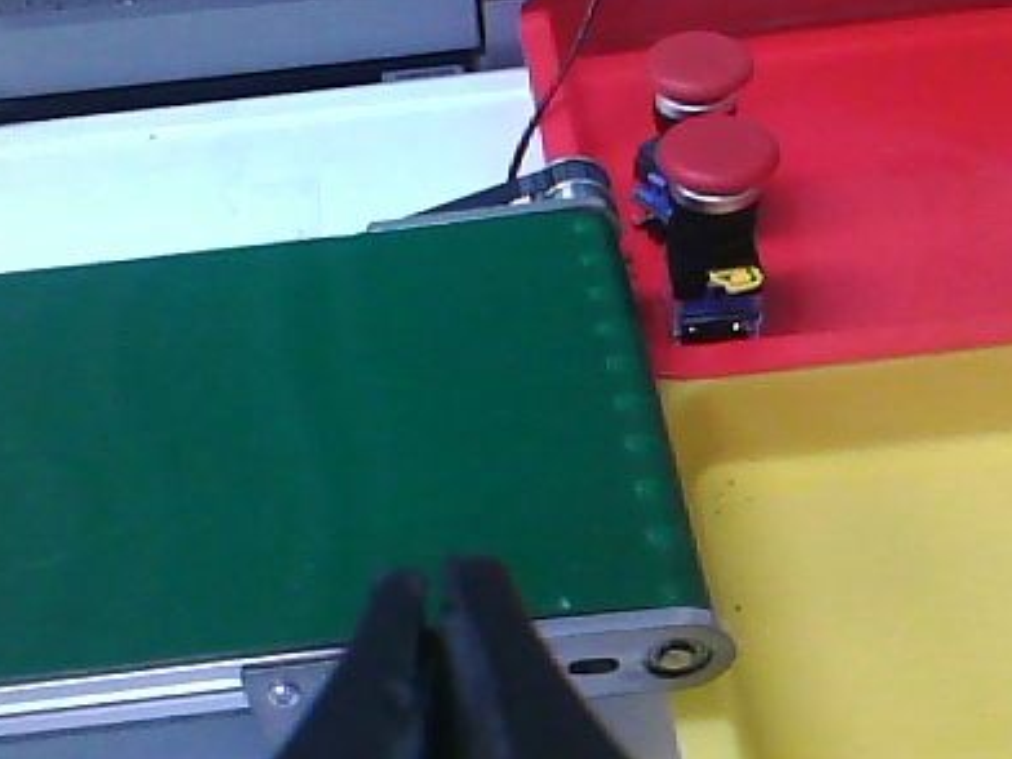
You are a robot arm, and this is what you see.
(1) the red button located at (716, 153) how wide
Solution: 37 millimeters
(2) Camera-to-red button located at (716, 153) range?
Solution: 401 millimeters
